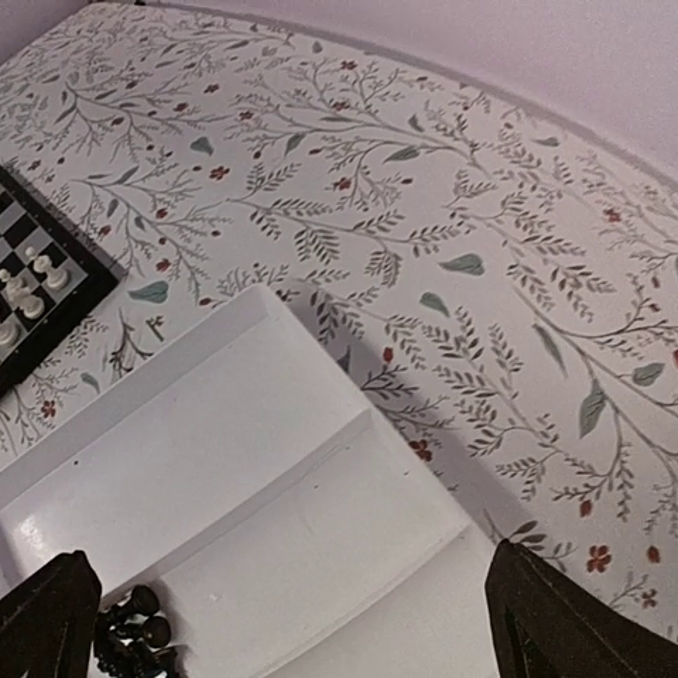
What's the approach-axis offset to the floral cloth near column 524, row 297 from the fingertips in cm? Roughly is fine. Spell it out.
twenty-one centimetres
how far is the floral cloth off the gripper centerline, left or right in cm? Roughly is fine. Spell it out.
right sixteen centimetres
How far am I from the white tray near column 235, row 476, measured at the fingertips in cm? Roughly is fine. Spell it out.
eighteen centimetres
